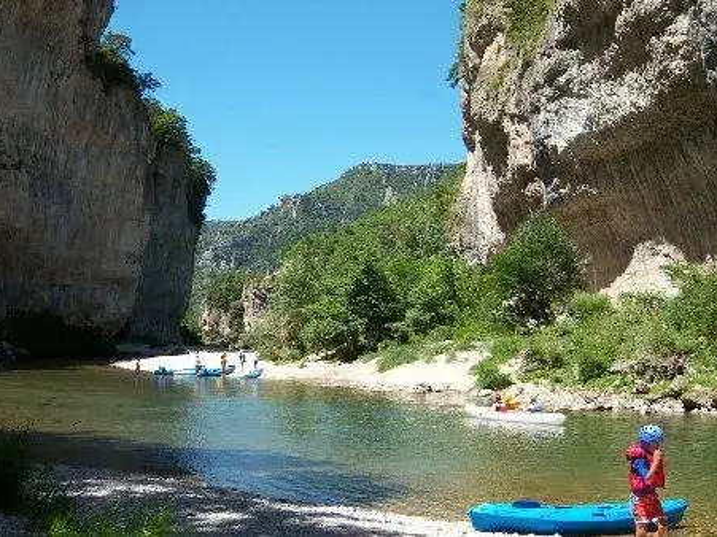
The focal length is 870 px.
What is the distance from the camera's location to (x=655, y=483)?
8728 mm

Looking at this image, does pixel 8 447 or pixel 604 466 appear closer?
pixel 8 447

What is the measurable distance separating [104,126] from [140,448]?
36.8 metres

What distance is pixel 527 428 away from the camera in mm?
20960

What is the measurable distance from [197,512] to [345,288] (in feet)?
111

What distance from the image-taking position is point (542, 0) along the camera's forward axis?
1614 inches

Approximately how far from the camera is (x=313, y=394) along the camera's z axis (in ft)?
103

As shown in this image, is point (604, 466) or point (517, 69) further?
point (517, 69)

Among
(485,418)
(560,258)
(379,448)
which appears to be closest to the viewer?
(379,448)

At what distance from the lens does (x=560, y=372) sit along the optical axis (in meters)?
28.1

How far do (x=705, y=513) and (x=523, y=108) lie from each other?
30.2 m

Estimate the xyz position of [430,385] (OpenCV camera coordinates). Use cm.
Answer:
(266, 434, 3213)

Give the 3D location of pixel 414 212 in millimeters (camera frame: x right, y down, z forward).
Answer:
(4741, -4803, 73706)

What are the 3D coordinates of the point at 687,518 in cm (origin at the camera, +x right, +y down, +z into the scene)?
(447, 340, 1173)

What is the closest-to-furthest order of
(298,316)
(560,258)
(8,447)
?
(8,447) < (560,258) < (298,316)

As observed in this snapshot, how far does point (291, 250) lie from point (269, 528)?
185 ft

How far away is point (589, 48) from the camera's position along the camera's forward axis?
116ft

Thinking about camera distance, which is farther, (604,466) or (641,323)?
(641,323)

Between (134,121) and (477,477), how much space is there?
43.6 metres

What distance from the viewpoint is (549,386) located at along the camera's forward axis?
90.0ft

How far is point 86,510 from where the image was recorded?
9554 mm

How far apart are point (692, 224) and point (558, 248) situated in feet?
19.8

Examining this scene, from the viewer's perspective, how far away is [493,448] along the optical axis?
18019 mm
